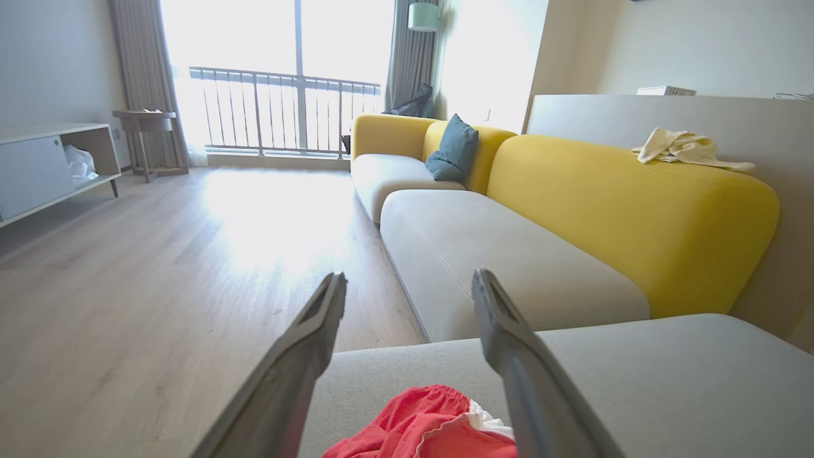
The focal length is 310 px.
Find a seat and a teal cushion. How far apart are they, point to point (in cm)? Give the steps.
Seat: at (636, 381), depth ≈ 48.4 cm
Teal cushion: at (453, 149), depth ≈ 177.2 cm
Gap in the image plane ≈ 69.4 cm
Depth gap = 177.2 − 48.4 = 128.8 cm
Total distance = √(gap in the image plane² + depth gap²) = √(69.4² + 128.8²) = 146.3 cm
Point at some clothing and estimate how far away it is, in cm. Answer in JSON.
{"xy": [432, 425], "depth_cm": 29.3}
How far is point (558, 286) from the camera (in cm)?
76.8
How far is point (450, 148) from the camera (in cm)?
180.0
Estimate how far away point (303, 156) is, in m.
3.365
